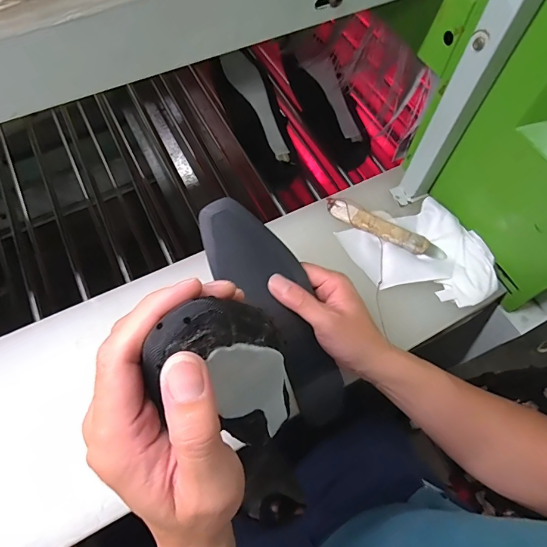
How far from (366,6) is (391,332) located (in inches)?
13.78

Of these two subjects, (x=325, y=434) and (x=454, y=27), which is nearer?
(x=454, y=27)

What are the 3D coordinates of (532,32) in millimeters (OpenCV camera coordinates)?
(237, -220, 350)

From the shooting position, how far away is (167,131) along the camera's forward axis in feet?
3.301

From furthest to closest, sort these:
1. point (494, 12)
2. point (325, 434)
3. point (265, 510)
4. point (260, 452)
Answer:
point (260, 452) > point (265, 510) > point (325, 434) > point (494, 12)

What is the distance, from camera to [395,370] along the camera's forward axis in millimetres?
390

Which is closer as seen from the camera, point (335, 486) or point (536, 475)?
point (536, 475)

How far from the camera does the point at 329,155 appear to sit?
68.5 centimetres

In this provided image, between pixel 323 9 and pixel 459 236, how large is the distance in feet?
1.074

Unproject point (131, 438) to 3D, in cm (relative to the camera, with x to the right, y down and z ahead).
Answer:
(-6.5, 7.6, 18.1)

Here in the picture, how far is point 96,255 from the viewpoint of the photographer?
795 millimetres

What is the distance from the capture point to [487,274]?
49.4 cm

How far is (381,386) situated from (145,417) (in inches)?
11.24

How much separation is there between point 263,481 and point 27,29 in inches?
40.50

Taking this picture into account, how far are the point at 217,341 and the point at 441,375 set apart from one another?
0.286 meters

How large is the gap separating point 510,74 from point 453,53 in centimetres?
7.4

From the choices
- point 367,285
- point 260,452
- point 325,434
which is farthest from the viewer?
point 260,452

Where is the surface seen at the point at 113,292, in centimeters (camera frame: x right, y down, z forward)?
(-20.9, 2.5, 51.1)

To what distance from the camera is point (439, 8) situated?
418 millimetres

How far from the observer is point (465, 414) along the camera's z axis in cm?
38.6

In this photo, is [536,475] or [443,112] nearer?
[536,475]

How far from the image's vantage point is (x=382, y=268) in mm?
516

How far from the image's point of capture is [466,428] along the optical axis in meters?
0.388
